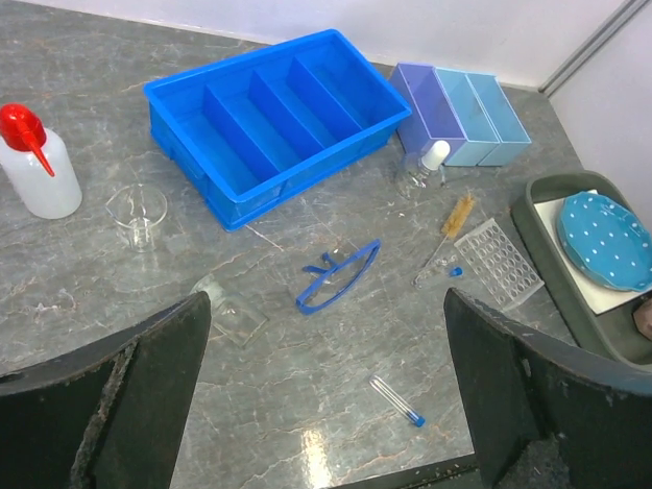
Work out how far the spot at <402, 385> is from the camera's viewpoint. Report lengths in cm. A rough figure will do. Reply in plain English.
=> Its depth is about 52 centimeters.
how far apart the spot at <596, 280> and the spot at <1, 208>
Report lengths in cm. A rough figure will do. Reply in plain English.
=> Somewhere around 85 centimeters.
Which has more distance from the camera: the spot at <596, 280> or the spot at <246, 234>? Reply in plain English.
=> The spot at <596, 280>.
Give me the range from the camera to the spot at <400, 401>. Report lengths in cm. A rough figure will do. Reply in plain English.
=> That's 51 centimeters.
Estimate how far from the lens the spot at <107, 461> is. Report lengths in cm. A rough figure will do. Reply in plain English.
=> Looks like 8 centimeters.
